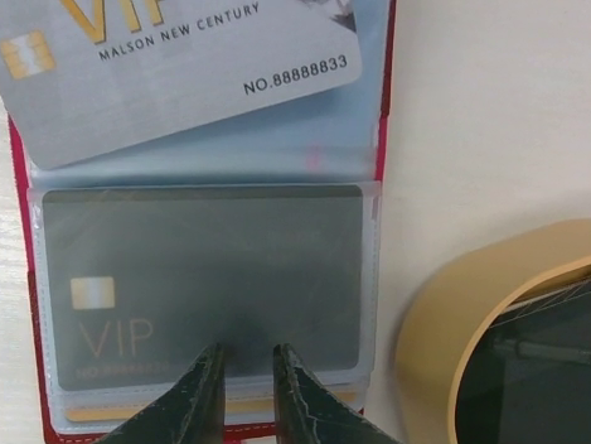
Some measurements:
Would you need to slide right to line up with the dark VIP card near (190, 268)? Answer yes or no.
no
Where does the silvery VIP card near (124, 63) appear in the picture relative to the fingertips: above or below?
above
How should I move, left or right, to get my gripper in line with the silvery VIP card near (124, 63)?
left
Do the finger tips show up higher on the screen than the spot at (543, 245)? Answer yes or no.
no
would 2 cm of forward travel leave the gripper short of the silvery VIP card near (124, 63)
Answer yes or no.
yes
